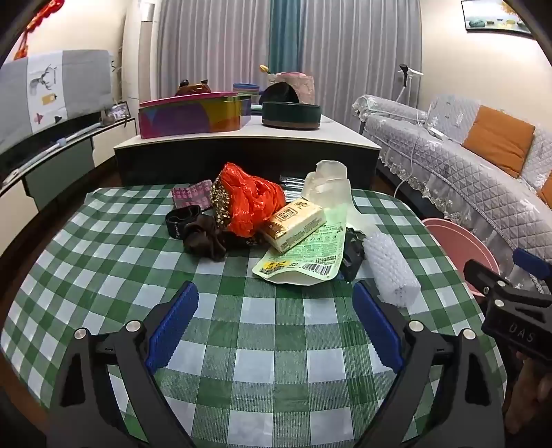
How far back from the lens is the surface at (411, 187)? ~96.0 cm
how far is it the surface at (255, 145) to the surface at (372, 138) ~136.4 cm
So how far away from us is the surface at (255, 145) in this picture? ~37.2 cm
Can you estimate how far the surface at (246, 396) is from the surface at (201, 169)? ~38.6 cm
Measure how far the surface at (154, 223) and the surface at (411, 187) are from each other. ~115.0 cm
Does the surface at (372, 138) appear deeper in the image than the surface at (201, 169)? yes
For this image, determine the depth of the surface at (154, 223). ~29.8 cm
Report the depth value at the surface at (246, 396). ~12.3 cm
